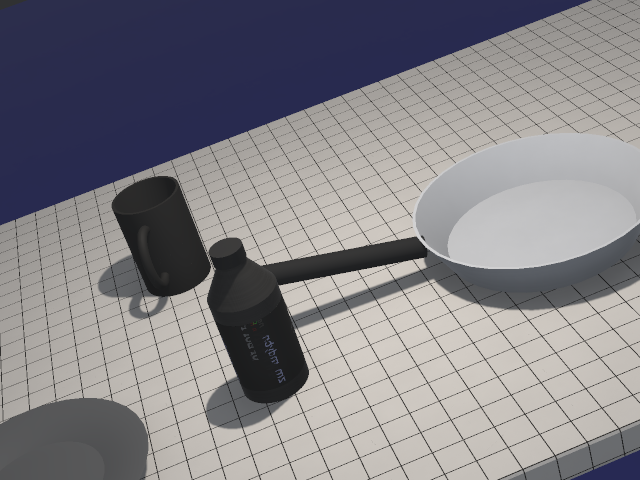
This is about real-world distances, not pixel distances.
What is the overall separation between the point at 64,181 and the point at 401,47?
1.133 meters

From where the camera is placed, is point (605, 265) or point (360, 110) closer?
point (605, 265)

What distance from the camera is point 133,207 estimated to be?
1.206 metres

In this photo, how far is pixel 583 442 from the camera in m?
0.855

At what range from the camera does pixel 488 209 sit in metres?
1.159

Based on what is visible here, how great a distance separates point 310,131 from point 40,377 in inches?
19.52

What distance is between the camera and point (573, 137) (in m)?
1.157

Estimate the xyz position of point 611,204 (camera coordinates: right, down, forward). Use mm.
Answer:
(290, -35, 1105)

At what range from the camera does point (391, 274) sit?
1.115 m

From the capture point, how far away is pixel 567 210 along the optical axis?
1.117m

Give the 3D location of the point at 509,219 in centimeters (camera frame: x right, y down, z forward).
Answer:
(19.3, -2.1, 113.3)

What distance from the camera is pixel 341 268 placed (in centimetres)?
105.9

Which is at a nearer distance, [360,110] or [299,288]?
[299,288]

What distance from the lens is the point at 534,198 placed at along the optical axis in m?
1.152

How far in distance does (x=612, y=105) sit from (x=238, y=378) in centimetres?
56.7

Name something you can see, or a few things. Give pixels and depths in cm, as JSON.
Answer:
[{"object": "mug", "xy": [161, 236], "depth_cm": 115.6}]

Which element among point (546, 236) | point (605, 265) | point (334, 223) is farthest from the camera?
point (334, 223)

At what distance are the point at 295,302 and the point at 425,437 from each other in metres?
0.260
